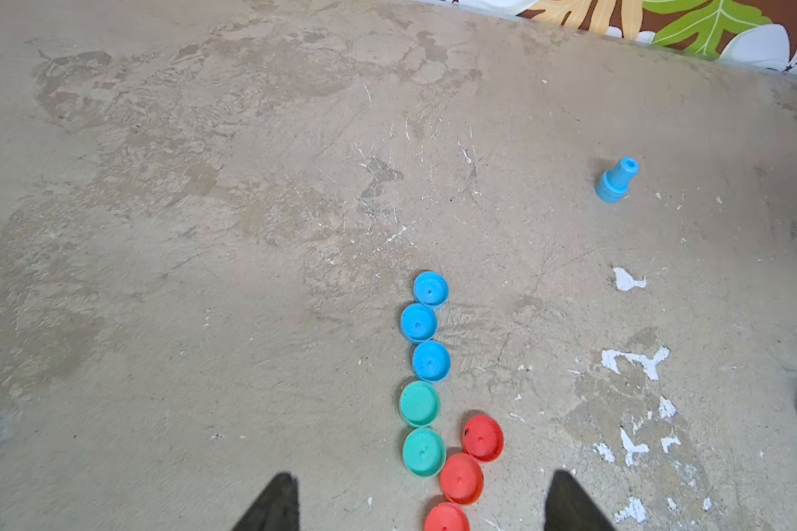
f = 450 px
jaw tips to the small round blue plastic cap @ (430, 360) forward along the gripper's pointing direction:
176mm
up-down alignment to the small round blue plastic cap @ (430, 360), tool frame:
115mm down
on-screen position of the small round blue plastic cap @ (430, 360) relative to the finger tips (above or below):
above
